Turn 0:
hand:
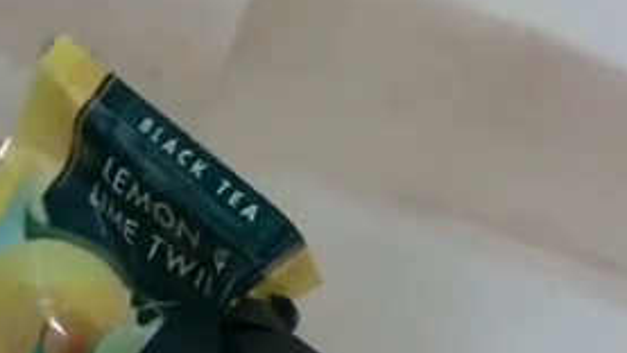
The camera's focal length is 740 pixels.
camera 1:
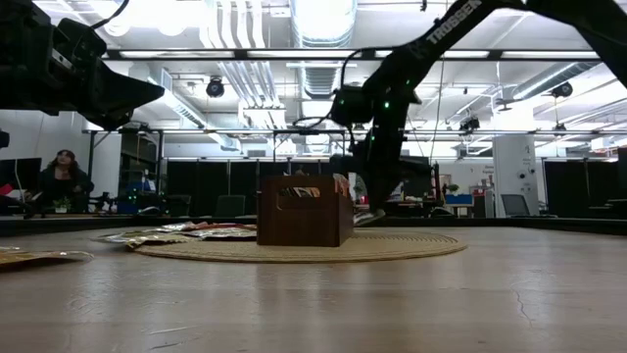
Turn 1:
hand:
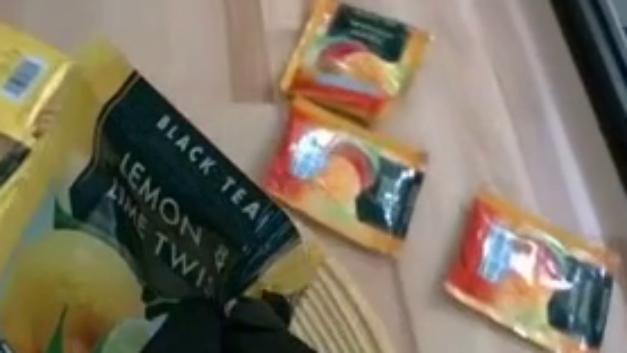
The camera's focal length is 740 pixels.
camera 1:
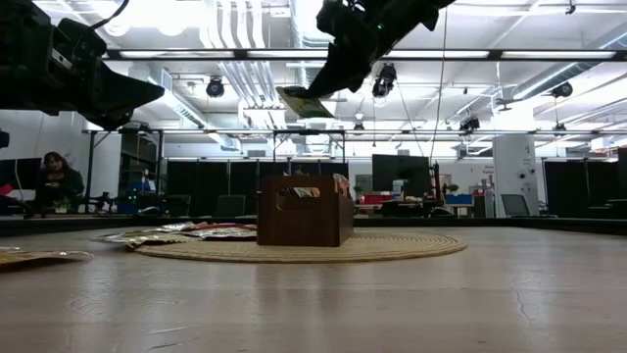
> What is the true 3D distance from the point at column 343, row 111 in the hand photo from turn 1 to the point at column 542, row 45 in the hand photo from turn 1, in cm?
Best guess: 14.5 cm.
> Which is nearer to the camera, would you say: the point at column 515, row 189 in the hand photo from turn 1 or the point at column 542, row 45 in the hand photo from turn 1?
Going with the point at column 515, row 189 in the hand photo from turn 1.
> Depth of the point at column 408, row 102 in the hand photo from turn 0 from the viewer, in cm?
The point at column 408, row 102 in the hand photo from turn 0 sits about 15.0 cm away.
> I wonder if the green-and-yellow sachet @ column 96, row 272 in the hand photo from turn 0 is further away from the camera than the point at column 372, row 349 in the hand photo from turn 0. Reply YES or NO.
NO
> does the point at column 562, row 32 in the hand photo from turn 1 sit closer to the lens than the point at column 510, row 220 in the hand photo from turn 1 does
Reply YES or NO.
NO
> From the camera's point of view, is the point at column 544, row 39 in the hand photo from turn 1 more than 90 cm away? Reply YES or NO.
NO
